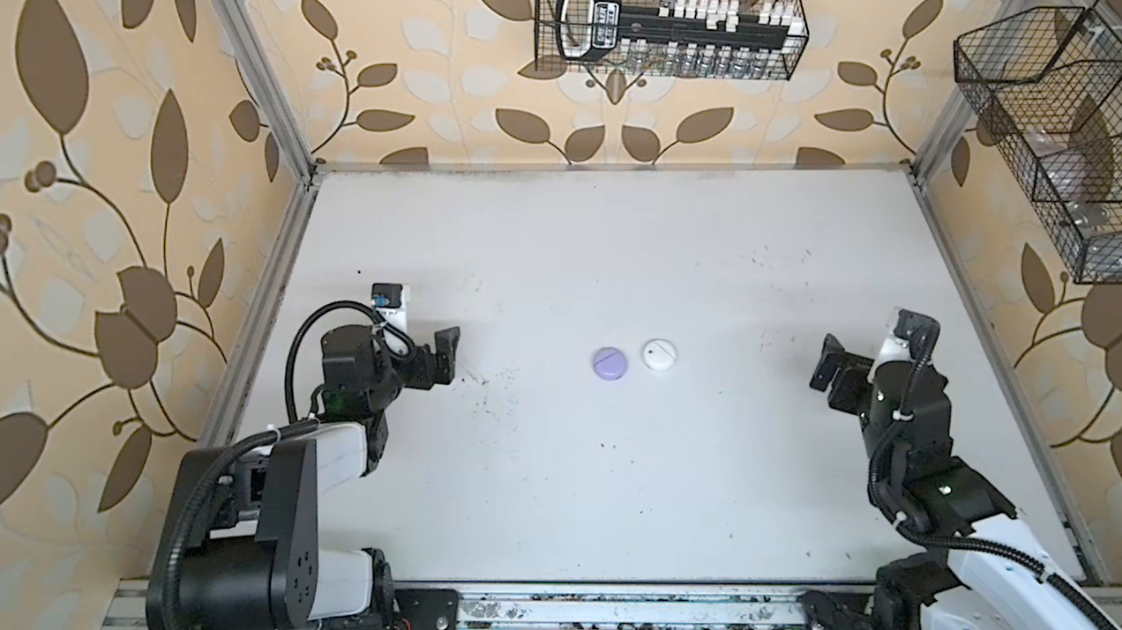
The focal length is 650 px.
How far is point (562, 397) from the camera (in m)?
0.936
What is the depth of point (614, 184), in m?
1.217
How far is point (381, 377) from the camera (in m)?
0.760
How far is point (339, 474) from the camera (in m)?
0.610
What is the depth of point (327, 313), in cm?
80.7
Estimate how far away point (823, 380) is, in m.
0.773
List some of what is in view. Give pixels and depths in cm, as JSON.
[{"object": "black tool with white parts", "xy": [594, 18], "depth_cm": 84.7}]
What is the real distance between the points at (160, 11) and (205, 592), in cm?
73.4
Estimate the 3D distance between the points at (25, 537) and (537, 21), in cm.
78.3
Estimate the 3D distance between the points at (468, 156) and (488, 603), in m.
0.762
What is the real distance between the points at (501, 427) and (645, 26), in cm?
58.5
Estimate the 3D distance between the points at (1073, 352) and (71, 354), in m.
1.258
